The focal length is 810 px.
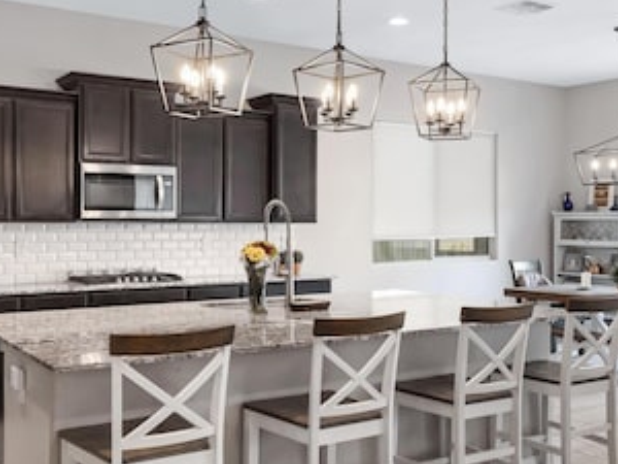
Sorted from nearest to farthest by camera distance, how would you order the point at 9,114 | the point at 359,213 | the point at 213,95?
the point at 213,95 → the point at 9,114 → the point at 359,213

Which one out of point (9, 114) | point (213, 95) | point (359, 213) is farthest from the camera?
point (359, 213)

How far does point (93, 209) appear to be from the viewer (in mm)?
5994

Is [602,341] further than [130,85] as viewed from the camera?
No

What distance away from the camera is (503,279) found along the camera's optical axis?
9165 millimetres

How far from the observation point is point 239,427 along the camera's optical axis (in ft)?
11.1

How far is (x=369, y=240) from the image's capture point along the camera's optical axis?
25.9ft

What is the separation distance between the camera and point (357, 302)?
4658mm

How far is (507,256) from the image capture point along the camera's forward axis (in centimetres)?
916

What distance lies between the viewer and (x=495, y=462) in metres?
4.13

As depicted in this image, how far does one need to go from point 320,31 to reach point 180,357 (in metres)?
4.65

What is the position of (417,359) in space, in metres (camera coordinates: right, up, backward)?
(0.54, -0.64, -4.04)

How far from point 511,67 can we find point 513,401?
557cm

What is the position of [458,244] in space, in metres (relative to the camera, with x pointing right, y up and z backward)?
(1.64, -0.13, -8.90)

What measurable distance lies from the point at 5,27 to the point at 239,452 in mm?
4023

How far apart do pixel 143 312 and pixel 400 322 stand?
1528mm

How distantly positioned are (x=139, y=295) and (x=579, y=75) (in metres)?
5.62

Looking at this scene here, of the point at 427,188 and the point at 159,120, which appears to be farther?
the point at 427,188

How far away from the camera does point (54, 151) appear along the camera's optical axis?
19.2 feet

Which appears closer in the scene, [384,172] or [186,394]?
[186,394]

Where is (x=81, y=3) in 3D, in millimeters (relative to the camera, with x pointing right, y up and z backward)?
(-1697, 1706, -5977)

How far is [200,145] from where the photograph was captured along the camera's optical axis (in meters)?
6.50

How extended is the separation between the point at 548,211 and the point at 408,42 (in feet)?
10.7
